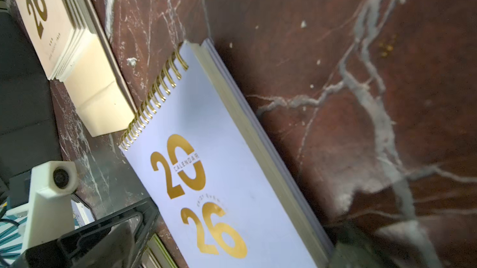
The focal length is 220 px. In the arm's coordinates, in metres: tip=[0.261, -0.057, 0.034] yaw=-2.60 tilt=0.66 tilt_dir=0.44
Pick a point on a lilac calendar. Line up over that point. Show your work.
Lilac calendar: at (224, 186)
Going straight down, the gripper lands at: (252, 212)
Offset right in the image ≈ -0.019 m
Offset up in the image ≈ 0.004 m
Image right, in the arm's axes = (cos(yaw), sin(yaw)) = (cos(-2.60), sin(-2.60)) = (-0.857, -0.516)
Image up, in the arm's axes = (-sin(yaw), cos(yaw)) = (0.516, -0.857)
Move = offset right · image right + offset up · image up = -0.019 · (-0.857, -0.516) + 0.004 · (0.516, -0.857) = (0.018, 0.006) m
Target = tip + move = (0.261, -0.057) + (0.018, 0.006) = (0.279, -0.051) m
Length of the move = √(0.018² + 0.006²) = 0.019 m
Lined up to begin with (within 0.02 m)? 0.019 < 0.02, so yes
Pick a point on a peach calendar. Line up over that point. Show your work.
Peach calendar: at (40, 3)
Going straight down, the gripper lands at: (252, 212)
Offset right in the image ≈ -0.229 m
Offset up in the image ≈ 0.089 m
Image right, in the arm's axes = (cos(yaw), sin(yaw)) = (cos(-2.60), sin(-2.60)) = (-0.857, -0.516)
Image up, in the arm's axes = (-sin(yaw), cos(yaw)) = (0.516, -0.857)
Move = offset right · image right + offset up · image up = -0.229 · (-0.857, -0.516) + 0.089 · (0.516, -0.857) = (0.242, 0.042) m
Target = tip + move = (0.261, -0.057) + (0.242, 0.042) = (0.503, -0.015) m
Length of the move = √(0.242² + 0.042²) = 0.246 m
Lined up to begin with (within 0.02 m)? 0.246 ≥ 0.02, so no
